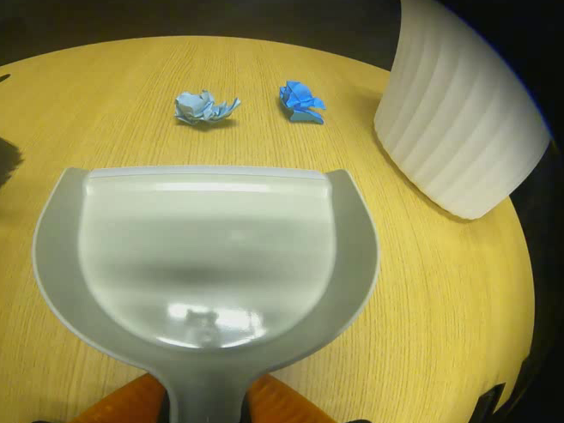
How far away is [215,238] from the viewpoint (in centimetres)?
16.4

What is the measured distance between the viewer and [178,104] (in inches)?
8.69

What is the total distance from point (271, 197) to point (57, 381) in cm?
19.5

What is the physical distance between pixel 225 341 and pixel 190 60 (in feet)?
1.344

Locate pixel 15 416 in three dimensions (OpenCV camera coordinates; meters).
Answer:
(-0.157, 0.142, 0.057)

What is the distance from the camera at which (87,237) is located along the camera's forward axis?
0.140m

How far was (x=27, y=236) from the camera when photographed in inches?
5.35

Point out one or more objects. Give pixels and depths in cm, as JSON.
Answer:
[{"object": "darker blue scrap", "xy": [302, 101], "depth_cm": 27.5}, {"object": "pale blue scrap", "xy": [204, 107], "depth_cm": 22.6}]

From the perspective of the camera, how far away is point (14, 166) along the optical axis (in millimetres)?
166

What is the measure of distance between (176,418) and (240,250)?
113 mm

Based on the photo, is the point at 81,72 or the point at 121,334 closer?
the point at 121,334

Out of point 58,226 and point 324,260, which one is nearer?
point 58,226

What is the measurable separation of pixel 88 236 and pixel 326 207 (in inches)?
6.37

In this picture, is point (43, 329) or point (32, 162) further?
point (32, 162)

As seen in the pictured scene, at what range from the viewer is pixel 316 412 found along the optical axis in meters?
0.081

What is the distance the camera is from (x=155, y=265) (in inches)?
5.70

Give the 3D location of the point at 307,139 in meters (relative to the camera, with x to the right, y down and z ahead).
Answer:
(0.029, -0.082, 0.271)

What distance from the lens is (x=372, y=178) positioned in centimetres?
26.2
